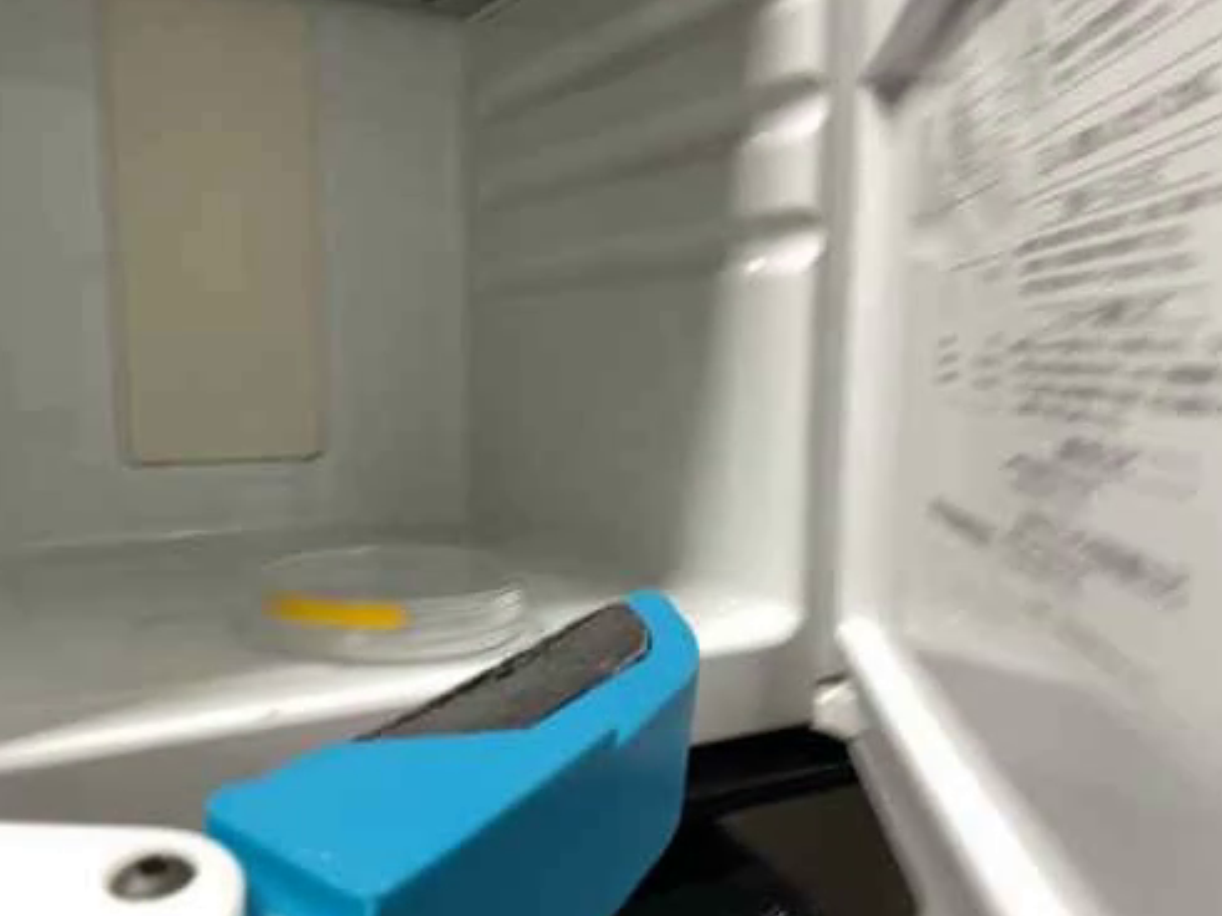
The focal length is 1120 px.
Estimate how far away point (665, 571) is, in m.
0.455
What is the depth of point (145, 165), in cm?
51.4
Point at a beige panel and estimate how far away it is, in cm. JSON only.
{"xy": [210, 217], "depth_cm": 52.6}
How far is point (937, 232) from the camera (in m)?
0.322
